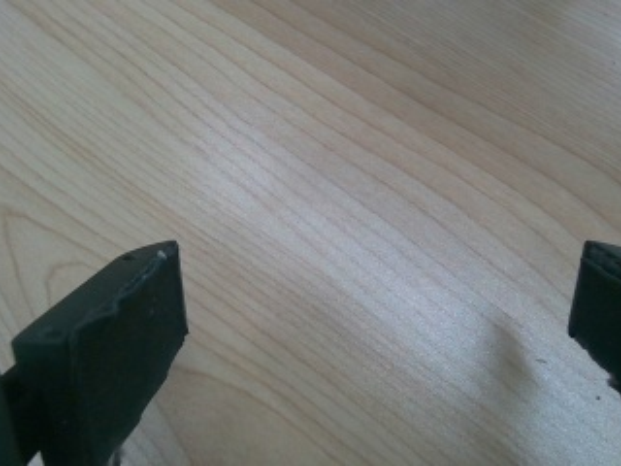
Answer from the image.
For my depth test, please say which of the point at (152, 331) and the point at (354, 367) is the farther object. point at (354, 367)
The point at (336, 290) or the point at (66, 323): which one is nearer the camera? point at (66, 323)
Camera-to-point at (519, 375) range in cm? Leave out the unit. 10.9
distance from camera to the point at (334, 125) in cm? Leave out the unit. 14.8
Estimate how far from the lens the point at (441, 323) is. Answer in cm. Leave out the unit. 11.7
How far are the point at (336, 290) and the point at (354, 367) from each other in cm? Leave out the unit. 2.2
